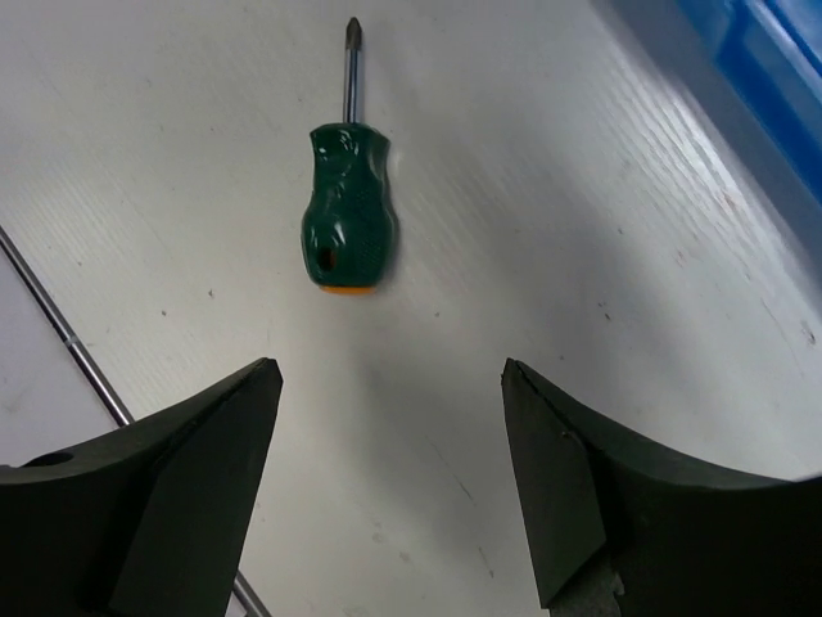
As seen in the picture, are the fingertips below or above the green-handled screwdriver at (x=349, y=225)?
below
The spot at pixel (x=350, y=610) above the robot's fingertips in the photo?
no
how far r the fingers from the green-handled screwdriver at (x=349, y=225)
~56 mm
